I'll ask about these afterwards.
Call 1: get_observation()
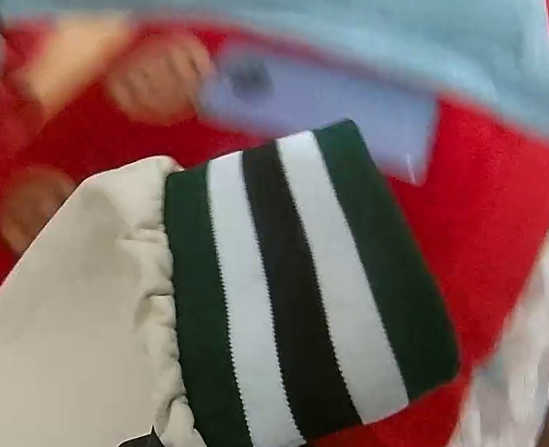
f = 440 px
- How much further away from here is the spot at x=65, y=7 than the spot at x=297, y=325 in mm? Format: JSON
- {"answer_mm": 265}
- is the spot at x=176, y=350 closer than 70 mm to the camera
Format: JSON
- {"answer": false}
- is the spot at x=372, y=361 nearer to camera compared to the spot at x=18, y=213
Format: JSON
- {"answer": true}
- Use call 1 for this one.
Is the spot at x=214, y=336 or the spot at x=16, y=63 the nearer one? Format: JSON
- {"answer": "spot at x=214, y=336"}
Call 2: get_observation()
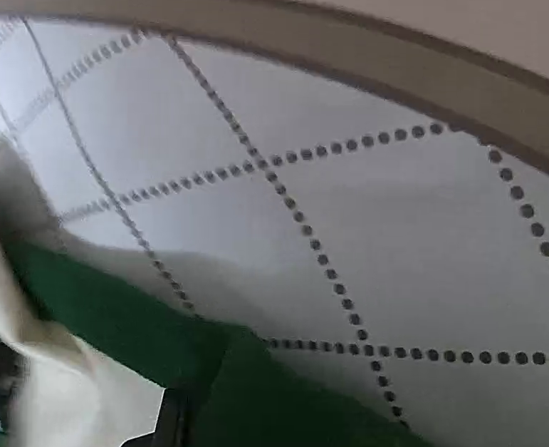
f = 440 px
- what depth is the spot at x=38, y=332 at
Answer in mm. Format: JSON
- {"answer_mm": 140}
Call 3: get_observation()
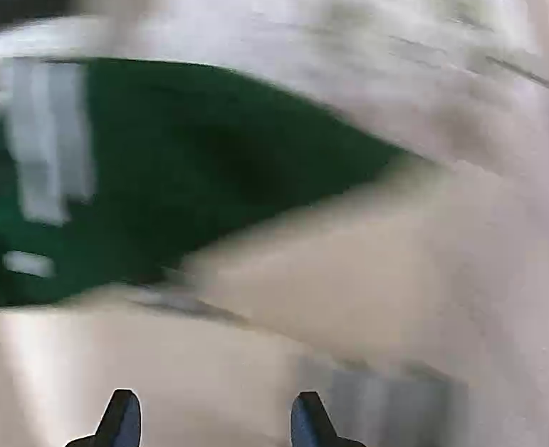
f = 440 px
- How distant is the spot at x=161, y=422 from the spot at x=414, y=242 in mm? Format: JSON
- {"answer_mm": 154}
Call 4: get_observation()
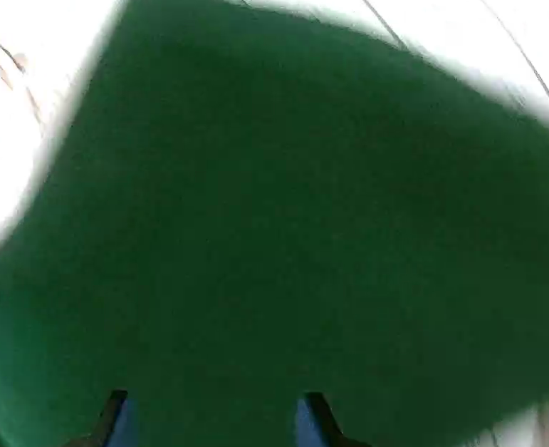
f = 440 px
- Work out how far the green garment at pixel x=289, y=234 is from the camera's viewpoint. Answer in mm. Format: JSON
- {"answer_mm": 262}
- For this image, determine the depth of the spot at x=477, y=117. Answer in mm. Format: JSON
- {"answer_mm": 252}
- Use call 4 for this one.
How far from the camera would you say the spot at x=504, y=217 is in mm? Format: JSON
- {"answer_mm": 244}
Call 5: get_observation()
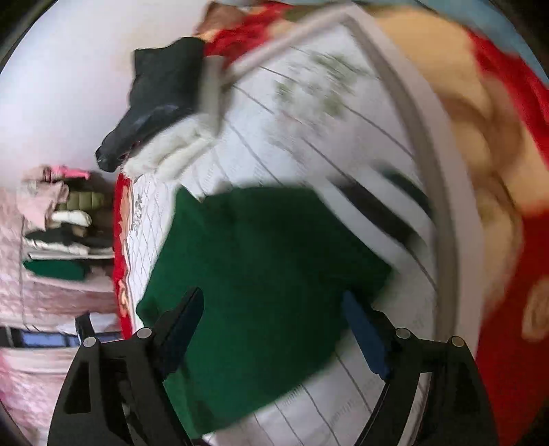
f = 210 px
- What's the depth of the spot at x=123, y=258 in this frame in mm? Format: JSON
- {"answer_mm": 733}
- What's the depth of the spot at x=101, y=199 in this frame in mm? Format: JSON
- {"answer_mm": 1270}
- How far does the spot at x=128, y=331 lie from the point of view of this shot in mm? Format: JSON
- {"answer_mm": 701}
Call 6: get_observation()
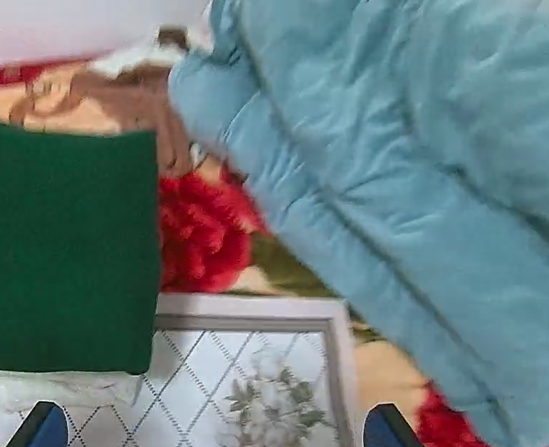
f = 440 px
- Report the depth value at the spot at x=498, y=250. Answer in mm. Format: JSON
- {"answer_mm": 637}
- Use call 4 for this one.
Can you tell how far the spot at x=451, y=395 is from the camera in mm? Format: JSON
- {"answer_mm": 246}
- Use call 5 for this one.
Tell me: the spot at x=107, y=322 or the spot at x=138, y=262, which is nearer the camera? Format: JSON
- {"answer": "spot at x=138, y=262"}
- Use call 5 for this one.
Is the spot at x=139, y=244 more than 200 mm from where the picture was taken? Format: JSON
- {"answer": true}
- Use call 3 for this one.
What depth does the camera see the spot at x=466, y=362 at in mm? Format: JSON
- {"answer_mm": 183}
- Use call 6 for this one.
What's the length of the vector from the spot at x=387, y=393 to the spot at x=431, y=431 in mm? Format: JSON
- {"answer_mm": 110}
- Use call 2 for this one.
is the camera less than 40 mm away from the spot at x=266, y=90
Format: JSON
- {"answer": false}
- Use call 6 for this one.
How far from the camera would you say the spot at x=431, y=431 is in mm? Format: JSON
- {"answer_mm": 666}
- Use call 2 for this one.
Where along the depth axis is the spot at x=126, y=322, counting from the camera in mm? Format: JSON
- {"answer_mm": 121}
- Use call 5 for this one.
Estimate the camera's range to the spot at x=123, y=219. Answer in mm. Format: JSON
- {"answer_mm": 779}
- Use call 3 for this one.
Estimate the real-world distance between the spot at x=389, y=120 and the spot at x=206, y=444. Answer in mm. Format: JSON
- {"answer_mm": 181}
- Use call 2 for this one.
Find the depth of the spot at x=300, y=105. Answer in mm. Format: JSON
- {"answer_mm": 91}
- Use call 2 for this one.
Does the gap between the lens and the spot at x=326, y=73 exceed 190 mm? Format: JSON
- {"answer": false}
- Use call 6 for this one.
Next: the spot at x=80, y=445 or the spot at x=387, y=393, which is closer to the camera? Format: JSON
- {"answer": "spot at x=80, y=445"}
